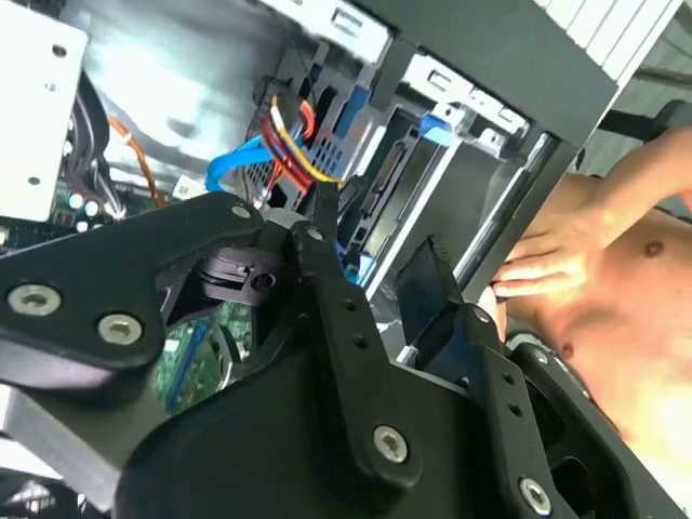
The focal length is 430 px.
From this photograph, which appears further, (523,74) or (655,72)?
(655,72)

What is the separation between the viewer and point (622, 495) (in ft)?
0.264

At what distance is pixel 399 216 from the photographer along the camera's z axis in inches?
8.69

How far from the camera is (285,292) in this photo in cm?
11.1

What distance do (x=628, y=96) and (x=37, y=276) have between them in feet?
5.165

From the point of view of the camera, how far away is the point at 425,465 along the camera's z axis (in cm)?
7.0

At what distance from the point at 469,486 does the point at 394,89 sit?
0.136 meters

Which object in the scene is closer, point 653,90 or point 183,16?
point 183,16

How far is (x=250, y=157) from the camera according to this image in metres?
0.206

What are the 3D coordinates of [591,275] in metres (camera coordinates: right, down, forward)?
(0.422, 0.030, 0.724)

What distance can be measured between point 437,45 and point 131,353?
5.76 inches

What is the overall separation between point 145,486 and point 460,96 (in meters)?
0.173

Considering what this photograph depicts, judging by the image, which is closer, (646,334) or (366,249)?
(366,249)

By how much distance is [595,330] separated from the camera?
70.2 centimetres

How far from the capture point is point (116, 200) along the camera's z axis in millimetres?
219

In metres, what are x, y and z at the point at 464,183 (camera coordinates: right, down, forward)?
(0.074, -0.046, 0.264)

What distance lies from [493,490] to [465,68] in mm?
151

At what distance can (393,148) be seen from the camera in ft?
0.656

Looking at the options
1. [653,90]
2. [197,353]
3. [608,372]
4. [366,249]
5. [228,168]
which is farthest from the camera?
[653,90]

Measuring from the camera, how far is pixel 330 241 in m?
0.116

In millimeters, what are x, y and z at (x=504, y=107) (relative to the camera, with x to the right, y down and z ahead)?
(72, -67, 190)

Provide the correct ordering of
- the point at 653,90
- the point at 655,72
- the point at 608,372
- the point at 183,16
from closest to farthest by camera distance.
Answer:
1. the point at 183,16
2. the point at 608,372
3. the point at 655,72
4. the point at 653,90

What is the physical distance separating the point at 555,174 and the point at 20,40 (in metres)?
0.227
